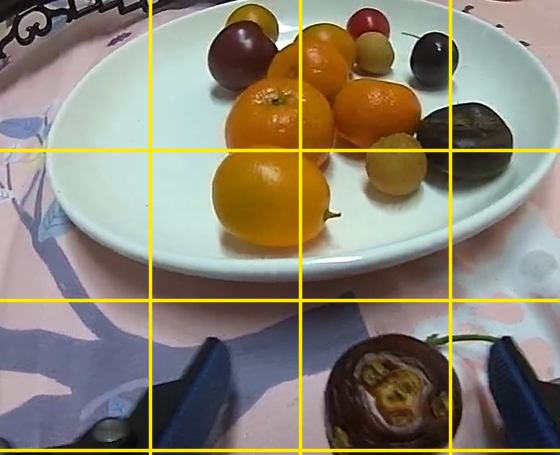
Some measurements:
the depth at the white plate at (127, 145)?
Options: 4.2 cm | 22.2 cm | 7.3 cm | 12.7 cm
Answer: 22.2 cm
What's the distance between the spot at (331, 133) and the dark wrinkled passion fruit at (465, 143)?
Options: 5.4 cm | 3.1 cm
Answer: 5.4 cm
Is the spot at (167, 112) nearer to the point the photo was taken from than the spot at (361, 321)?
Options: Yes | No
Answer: No
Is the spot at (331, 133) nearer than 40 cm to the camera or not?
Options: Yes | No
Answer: Yes
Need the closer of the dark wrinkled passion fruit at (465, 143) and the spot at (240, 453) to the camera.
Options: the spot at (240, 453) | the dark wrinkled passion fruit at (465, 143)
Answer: the spot at (240, 453)
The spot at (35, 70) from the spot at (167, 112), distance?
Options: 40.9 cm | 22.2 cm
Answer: 22.2 cm
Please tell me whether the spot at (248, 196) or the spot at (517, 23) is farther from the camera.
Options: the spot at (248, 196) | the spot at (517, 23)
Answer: the spot at (517, 23)
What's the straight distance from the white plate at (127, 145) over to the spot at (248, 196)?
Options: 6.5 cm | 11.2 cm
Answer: 11.2 cm
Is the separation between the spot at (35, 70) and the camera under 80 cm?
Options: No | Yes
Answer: Yes
